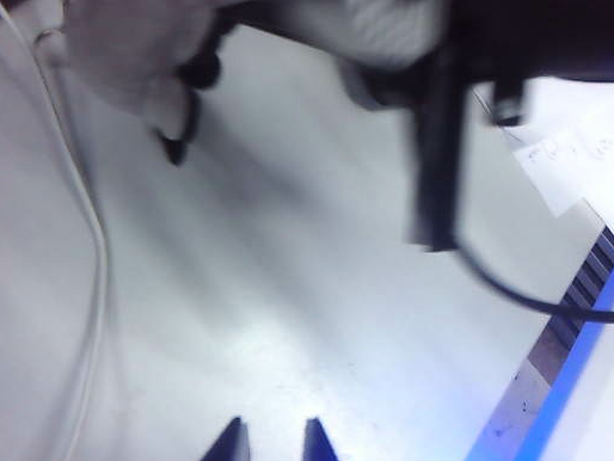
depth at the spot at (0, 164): 252 mm.
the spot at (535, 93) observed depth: 424 mm.
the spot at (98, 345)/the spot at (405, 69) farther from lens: The spot at (98, 345).
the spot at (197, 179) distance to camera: 288 mm.
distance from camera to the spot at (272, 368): 276 mm.
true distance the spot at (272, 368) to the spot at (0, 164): 159 mm.
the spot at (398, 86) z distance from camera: 163 mm.
